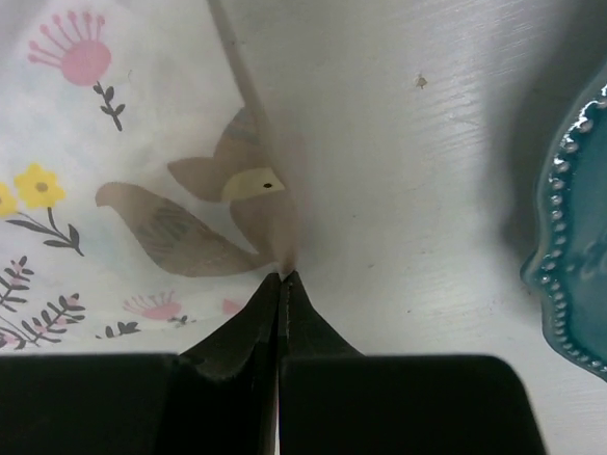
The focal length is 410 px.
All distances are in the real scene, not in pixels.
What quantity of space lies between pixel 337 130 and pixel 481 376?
0.09m

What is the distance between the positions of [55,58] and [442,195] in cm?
11.0

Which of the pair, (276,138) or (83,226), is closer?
(276,138)

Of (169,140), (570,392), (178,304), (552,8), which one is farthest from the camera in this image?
(570,392)

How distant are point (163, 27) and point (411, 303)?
0.12 m

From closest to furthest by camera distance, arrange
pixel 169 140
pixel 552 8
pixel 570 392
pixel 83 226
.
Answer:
pixel 552 8 < pixel 169 140 < pixel 83 226 < pixel 570 392

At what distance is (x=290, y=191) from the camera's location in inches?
4.82

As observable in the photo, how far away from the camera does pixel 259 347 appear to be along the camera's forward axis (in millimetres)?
81

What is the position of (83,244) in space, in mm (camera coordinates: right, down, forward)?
(-76, 6, 139)

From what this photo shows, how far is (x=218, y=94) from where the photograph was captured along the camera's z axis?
0.10 metres

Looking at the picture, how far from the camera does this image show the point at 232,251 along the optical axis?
0.14 meters

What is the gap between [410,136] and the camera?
111 mm

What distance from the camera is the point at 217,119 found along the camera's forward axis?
10.8 centimetres

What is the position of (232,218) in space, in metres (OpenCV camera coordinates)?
(-0.022, -0.003, 0.129)

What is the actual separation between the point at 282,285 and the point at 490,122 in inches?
2.96

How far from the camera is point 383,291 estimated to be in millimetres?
148

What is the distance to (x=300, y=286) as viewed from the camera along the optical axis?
0.413ft

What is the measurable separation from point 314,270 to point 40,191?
0.09 meters

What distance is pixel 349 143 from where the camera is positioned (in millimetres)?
112

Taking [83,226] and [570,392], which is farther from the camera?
[570,392]

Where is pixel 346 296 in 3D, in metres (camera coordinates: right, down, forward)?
(0.016, 0.025, 0.151)

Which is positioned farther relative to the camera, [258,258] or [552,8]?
[258,258]
